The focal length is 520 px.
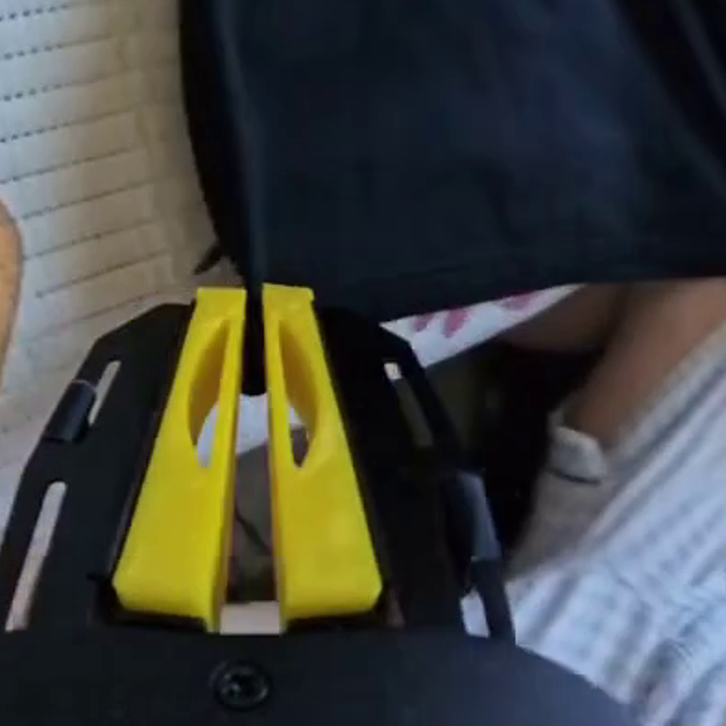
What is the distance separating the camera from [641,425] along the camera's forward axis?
57.3 centimetres

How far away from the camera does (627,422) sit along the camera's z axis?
0.59m

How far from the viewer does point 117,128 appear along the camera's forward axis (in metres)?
0.18

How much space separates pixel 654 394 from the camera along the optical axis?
23.00 inches

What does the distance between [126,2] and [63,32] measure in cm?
3.2

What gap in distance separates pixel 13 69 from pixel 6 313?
0.10 meters

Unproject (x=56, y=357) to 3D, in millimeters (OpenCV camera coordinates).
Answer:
(-130, 1, 196)

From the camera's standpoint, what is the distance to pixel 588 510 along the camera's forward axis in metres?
0.56

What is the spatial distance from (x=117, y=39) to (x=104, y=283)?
10.8 cm

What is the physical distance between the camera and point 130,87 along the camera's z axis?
18.3cm

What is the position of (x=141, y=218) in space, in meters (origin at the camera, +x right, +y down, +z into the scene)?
(-0.096, -0.061, 0.204)

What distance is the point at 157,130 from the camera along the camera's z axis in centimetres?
19.7

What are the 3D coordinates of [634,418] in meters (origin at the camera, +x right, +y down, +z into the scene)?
(0.323, 0.073, 0.585)

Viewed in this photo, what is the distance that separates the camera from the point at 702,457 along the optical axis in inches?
20.00

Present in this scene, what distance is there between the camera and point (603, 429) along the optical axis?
2.003ft
